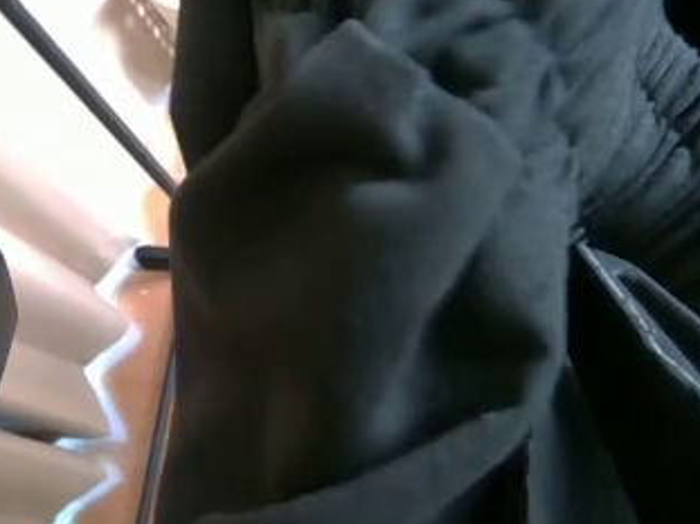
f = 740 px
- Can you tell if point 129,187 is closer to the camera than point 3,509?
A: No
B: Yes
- A: No
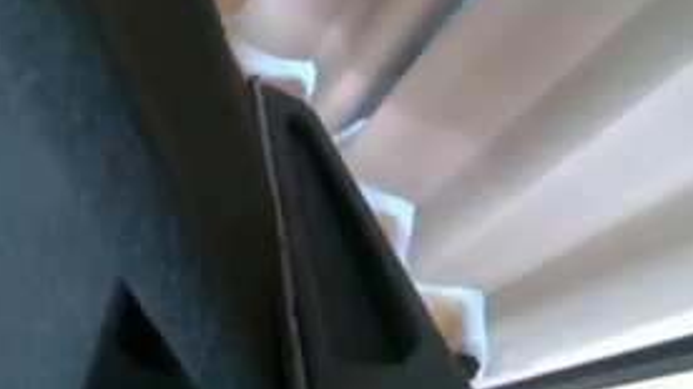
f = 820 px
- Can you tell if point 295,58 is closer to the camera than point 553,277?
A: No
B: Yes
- A: No
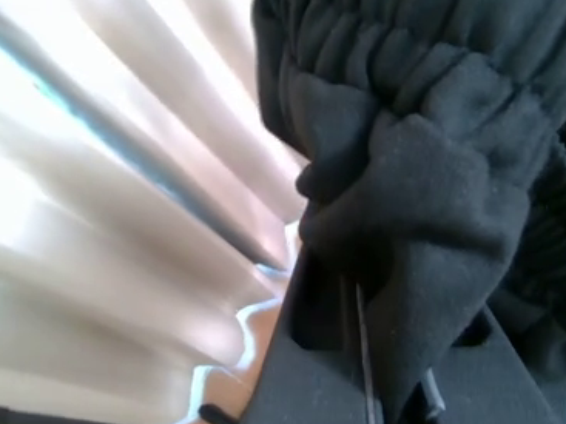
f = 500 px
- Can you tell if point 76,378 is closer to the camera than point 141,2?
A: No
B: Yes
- A: No
